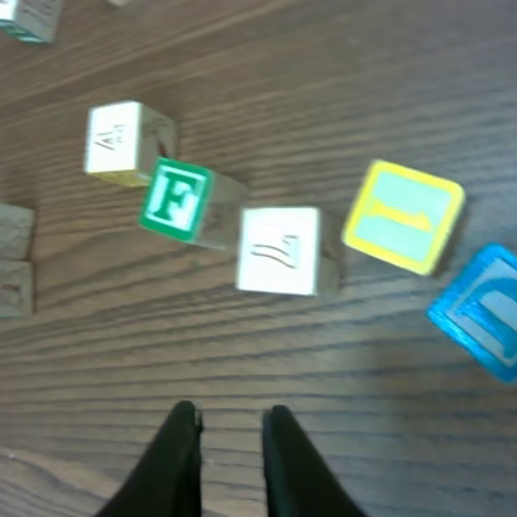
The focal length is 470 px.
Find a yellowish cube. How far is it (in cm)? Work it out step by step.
Location: (410, 201)
Edge pixels: (358, 197), (450, 234)
Span in pixels = sqrt((450 - 358)^2 + (234 - 197)^2) = 99 px
Real span ≈ 3.0 cm
Distance = focal length * real span / span in pixels = 470 * 3.0 / 99 = 14.2 cm
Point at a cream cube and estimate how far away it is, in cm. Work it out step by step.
Location: (131, 131)
Edge pixels: (86, 143), (177, 143)
Span in pixels = 177 - 86 = 91 px
Real span ≈ 4.2 cm
Distance = focal length * real span / span in pixels = 470 * 4.2 / 91 = 21.7 cm
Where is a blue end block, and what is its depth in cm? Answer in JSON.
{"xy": [501, 309], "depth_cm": 13.1}
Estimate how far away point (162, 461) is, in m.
0.069
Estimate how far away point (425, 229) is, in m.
0.141
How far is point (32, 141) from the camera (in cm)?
28.3
